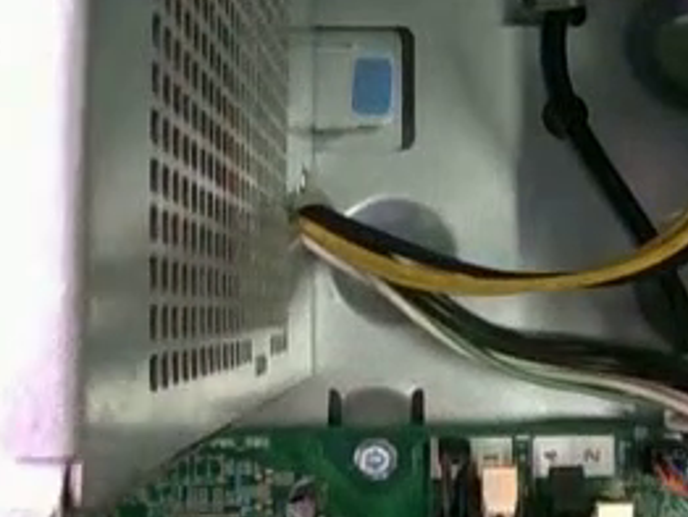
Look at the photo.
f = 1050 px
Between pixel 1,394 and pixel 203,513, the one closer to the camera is pixel 1,394.
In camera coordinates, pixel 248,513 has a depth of 21cm.
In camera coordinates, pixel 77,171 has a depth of 7cm.
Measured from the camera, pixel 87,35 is 7cm away.
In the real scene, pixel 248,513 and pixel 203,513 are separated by 1cm, point to point.
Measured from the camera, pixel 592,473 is 20cm away.
